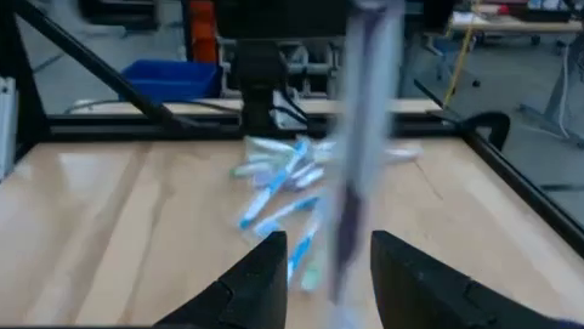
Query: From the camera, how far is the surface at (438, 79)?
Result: Seen from the camera, the surface at (438, 79) lies at a depth of 3537 millimetres.
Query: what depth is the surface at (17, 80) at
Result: From the viewpoint of this photo, the surface at (17, 80) is 575 millimetres away.
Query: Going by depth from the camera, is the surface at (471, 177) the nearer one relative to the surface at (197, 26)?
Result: yes
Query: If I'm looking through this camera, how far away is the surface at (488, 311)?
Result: The surface at (488, 311) lies at roughly 61 millimetres from the camera.
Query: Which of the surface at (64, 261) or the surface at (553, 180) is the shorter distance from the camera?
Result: In the depth comparison of the surface at (64, 261) and the surface at (553, 180), the closer one is the surface at (64, 261).
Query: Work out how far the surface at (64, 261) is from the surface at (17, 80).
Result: The vector from the surface at (64, 261) to the surface at (17, 80) has a length of 326 millimetres.
